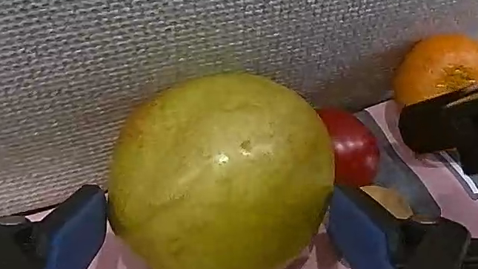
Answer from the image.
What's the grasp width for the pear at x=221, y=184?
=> 6.6 cm
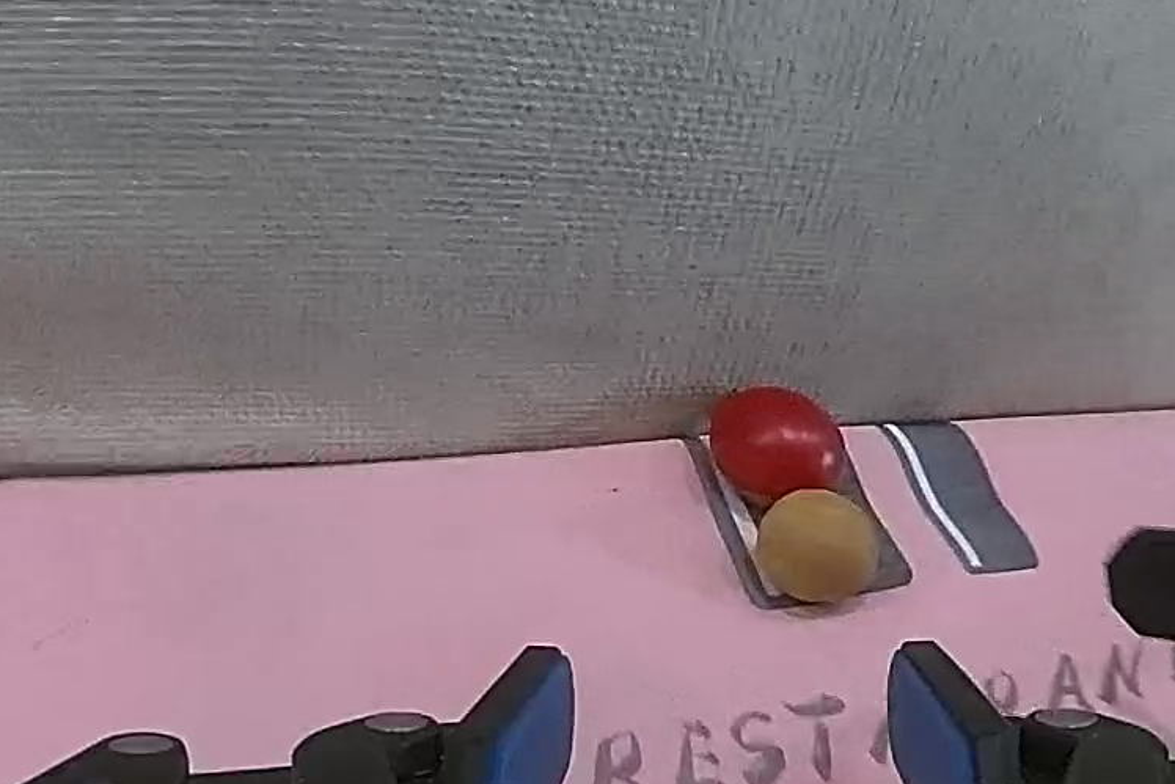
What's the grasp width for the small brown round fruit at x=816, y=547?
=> 3.0 cm
